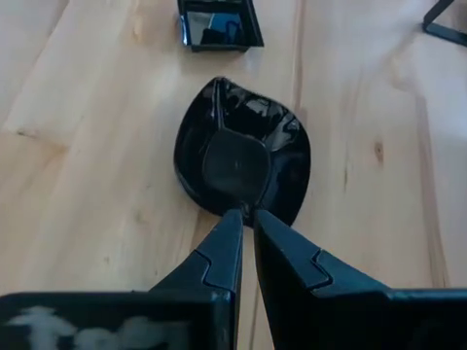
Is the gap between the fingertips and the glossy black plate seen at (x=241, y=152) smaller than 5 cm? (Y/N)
N

